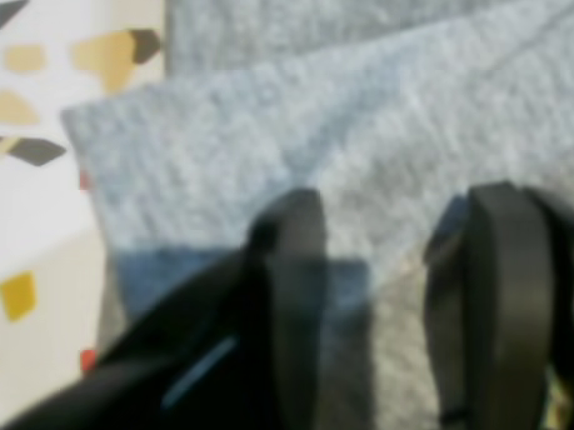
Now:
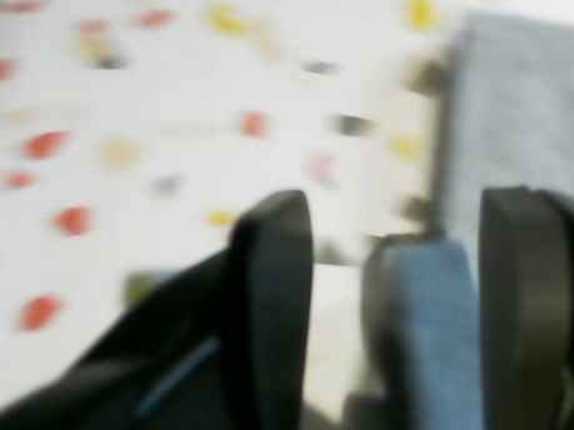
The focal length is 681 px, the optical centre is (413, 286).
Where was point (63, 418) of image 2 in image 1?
on the gripper
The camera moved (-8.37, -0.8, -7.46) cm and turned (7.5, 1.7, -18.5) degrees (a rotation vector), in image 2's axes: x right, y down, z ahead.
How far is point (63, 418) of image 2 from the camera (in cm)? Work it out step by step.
Match in image 1: it moves with the camera, so can't triangulate
Depth ≈ 6.6 cm
